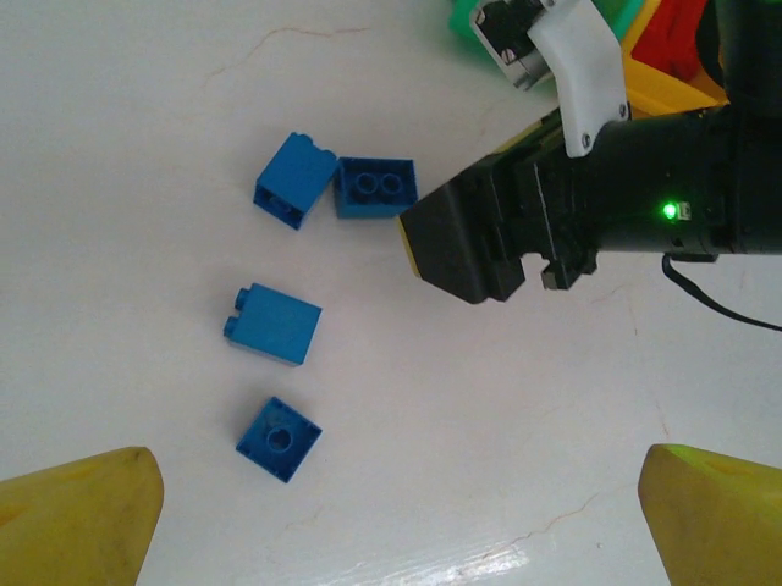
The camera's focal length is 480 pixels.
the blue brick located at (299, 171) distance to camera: 26.5 cm.
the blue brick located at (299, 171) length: 4.7 cm.
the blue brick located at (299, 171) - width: 3.1 cm.
